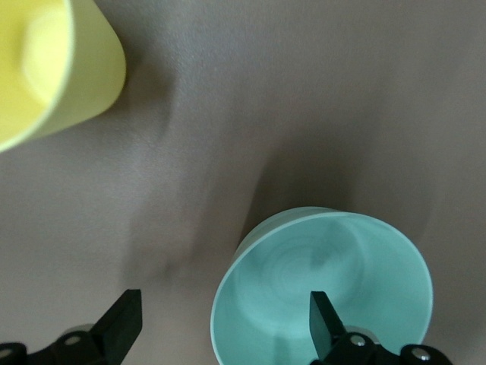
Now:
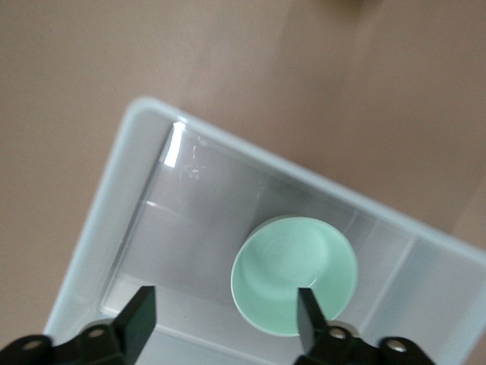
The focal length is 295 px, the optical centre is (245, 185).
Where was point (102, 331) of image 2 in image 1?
on the gripper
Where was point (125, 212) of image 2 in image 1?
out of view
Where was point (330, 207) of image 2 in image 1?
out of view
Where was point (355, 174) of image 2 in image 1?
out of view
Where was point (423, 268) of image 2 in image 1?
out of view
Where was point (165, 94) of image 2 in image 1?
out of view
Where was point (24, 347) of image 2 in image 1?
on the gripper
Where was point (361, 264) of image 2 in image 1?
out of view
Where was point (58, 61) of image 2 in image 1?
out of view
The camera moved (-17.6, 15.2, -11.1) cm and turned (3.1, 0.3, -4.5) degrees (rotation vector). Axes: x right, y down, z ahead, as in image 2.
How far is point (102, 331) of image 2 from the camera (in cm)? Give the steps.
Same point in image 1: it moves with the camera, so can't triangulate
Depth ~ 11.0 cm
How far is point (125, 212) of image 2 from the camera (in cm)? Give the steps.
Same point in image 1: out of view, so can't triangulate
Depth ~ 25.9 cm
